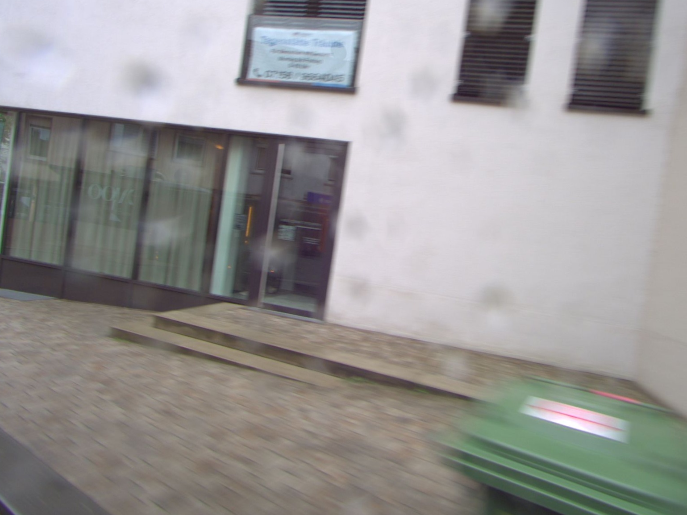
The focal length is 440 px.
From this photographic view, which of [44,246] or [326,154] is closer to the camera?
[326,154]

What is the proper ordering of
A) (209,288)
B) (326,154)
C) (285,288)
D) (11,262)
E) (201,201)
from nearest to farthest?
(326,154) → (209,288) → (201,201) → (11,262) → (285,288)

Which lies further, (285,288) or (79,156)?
(285,288)

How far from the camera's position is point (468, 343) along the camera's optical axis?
20.5 ft

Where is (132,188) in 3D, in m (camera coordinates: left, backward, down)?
(3.88, -8.47, -1.22)

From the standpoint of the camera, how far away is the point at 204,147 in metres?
8.08

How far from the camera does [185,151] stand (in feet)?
26.9

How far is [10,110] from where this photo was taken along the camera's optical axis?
8.70 m

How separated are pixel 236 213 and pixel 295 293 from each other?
10.6ft

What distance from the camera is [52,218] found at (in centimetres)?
898

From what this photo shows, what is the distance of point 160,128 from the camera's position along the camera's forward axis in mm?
8104

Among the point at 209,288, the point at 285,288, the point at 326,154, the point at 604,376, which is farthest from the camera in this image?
the point at 285,288

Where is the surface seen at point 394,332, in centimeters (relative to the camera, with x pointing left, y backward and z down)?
(-77, -658, 109)

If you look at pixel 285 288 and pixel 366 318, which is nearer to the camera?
pixel 366 318

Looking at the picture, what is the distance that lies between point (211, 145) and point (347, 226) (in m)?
3.06

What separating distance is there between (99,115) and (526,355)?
8091 mm

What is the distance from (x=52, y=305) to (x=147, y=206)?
219 centimetres

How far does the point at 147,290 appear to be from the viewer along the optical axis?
7.86m

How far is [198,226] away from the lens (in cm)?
812

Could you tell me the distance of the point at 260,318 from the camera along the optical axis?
21.1 feet

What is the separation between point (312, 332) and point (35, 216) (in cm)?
663

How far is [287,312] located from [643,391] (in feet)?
16.7

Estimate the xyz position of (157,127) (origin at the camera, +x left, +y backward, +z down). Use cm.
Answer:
(326, -805, -219)
